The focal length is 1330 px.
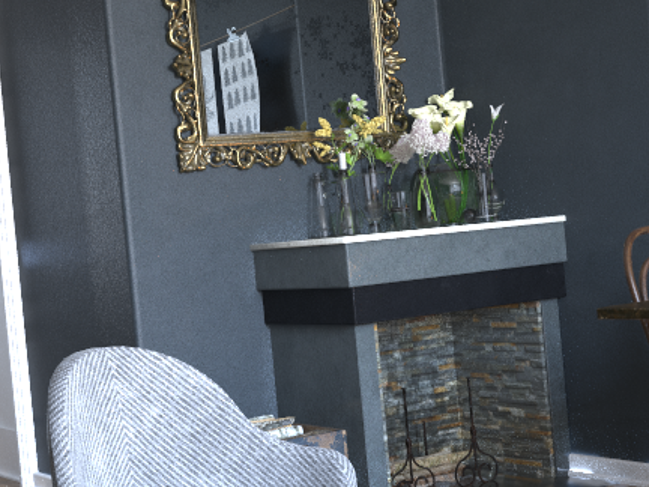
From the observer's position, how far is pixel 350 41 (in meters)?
5.28

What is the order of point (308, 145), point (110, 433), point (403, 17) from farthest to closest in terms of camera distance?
point (403, 17), point (308, 145), point (110, 433)

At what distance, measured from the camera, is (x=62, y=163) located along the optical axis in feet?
16.9

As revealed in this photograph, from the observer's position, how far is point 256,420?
185 inches

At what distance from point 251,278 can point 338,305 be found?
51cm

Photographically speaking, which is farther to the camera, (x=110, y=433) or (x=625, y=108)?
(x=625, y=108)

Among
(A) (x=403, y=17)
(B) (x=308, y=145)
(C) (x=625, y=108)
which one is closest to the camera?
(C) (x=625, y=108)

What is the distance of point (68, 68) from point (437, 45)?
1.53m

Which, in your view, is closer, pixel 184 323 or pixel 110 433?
pixel 110 433

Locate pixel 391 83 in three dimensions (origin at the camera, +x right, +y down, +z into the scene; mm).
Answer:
(263, -640, 5405)

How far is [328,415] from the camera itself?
475cm

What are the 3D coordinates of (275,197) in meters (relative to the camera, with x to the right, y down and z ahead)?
(-0.19, -0.17, 5.07)

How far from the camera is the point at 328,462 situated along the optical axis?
257 cm

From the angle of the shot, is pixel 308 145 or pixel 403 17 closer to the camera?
pixel 308 145

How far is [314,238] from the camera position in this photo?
201 inches

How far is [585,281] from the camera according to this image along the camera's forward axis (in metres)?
5.00

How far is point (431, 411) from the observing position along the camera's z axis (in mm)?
5391

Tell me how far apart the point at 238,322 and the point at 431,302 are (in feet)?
2.42

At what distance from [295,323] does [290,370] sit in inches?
7.9

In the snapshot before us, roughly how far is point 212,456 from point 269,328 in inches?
95.5

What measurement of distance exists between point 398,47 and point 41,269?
1712mm

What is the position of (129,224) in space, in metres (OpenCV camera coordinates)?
(-0.69, -0.07, 4.72)

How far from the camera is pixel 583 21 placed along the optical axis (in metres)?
4.90
